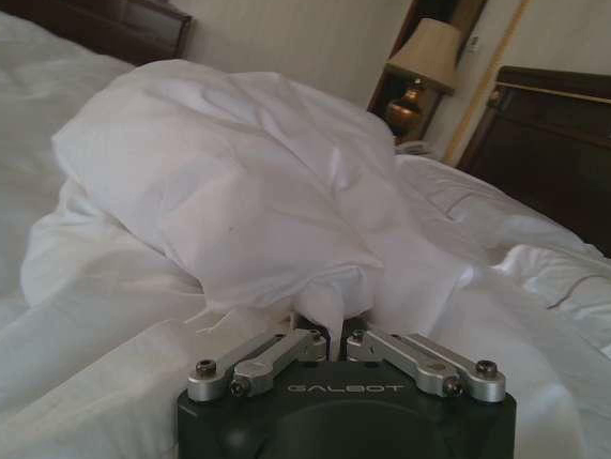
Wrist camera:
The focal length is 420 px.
- camera depth of the spot at column 387, row 35: 11.5 feet
- range delta the spot at column 67, row 2 minus the spot at column 577, row 56: 3.2 feet
- the spot at column 67, row 2 ↔ the spot at column 605, row 245 distance: 10.4 feet
- the spot at column 366, row 30 vs the spot at column 495, row 158 farther: the spot at column 366, row 30
- camera-to-spot at column 605, row 245 distance: 4.3 feet
- viewer distance to the spot at column 23, row 223: 1.3 feet
